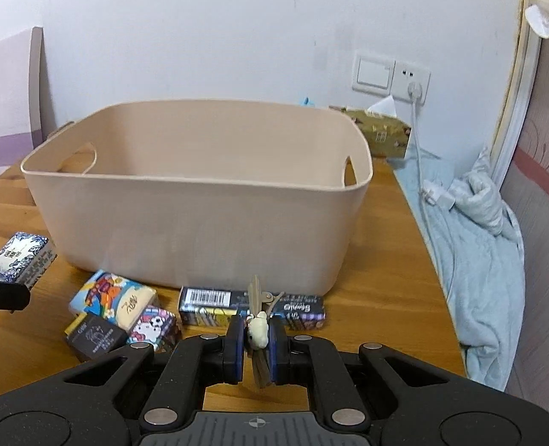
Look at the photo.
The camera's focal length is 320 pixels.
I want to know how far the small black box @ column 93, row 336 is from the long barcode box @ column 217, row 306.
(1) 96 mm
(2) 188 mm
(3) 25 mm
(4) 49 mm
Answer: 1
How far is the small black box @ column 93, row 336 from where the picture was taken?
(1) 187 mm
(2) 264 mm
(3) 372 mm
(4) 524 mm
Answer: 1
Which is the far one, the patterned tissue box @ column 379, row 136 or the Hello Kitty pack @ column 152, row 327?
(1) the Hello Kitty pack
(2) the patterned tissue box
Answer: 2
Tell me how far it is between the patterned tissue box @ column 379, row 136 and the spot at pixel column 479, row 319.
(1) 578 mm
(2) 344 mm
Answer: 2
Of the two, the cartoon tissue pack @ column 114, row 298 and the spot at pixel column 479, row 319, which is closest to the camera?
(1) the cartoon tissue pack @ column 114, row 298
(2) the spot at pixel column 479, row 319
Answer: 1
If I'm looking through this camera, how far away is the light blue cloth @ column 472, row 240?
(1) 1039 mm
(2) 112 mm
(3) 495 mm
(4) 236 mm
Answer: 3
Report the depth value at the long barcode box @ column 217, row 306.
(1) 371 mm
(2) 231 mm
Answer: 2
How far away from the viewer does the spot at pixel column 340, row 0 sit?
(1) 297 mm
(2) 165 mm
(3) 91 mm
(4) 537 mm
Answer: 4
